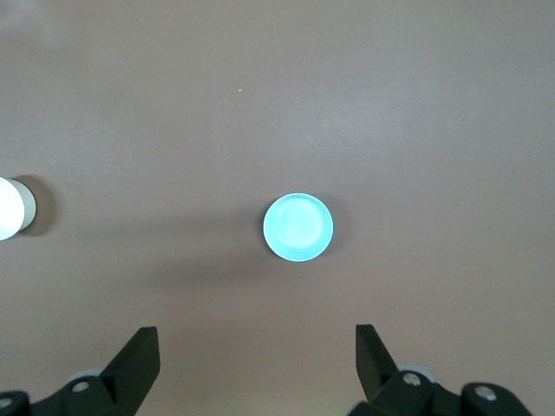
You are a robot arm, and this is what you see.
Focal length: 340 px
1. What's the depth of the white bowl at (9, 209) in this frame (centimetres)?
58.9 cm
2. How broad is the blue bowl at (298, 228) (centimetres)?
12.5 cm
